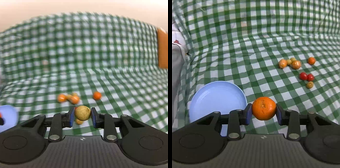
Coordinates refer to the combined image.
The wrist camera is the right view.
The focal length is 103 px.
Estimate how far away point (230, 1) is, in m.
0.393
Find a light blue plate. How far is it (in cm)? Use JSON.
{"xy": [216, 97], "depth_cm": 31.3}
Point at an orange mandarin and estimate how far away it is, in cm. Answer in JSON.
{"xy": [264, 108], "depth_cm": 12.7}
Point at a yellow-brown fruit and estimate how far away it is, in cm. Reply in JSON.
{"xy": [309, 84], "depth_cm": 35.2}
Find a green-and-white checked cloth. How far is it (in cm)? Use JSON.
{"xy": [253, 44], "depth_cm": 50.7}
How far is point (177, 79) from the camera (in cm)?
31.5
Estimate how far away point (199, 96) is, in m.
0.297
